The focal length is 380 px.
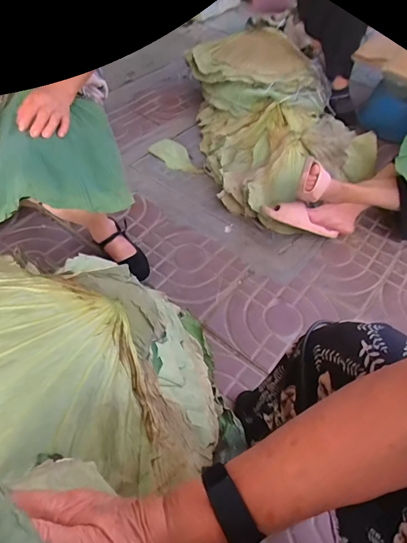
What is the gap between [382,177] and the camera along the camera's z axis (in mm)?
1122

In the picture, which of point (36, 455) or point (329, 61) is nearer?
point (36, 455)

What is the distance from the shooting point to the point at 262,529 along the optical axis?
0.913 ft

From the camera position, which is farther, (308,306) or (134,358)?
(308,306)

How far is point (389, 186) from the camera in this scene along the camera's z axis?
1.094 metres

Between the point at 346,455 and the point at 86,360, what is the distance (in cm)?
40.2

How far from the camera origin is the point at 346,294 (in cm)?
106.0

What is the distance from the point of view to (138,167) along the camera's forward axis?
4.531 ft

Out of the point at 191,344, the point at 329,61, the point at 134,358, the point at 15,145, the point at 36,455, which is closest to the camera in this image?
the point at 36,455

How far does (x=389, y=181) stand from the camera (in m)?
1.090

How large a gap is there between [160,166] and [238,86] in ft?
1.542

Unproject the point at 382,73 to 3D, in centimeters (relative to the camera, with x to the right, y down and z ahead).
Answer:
(75.1, -82.9, 157.9)

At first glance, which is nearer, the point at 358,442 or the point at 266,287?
the point at 358,442

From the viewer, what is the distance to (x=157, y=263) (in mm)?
1076

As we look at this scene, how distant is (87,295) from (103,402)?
0.179m

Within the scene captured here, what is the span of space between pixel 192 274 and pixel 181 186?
41.6 centimetres

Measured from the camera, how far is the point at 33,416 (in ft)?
1.653

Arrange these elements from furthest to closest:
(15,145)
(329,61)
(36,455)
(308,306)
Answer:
(329,61)
(308,306)
(15,145)
(36,455)

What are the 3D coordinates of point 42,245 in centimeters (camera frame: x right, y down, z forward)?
(-47.8, -7.8, 111.4)

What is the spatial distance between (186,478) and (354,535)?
293mm

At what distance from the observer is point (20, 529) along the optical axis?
183 mm

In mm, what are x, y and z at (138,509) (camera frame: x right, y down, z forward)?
(-49, 179, 283)

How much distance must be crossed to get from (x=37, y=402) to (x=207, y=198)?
2.981ft
